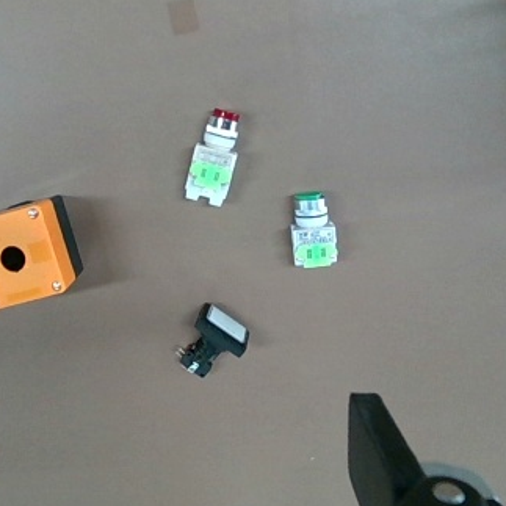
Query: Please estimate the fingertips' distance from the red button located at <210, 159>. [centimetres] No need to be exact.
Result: 37
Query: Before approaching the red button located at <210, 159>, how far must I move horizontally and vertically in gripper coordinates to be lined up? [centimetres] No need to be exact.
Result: 1 right, 5 up
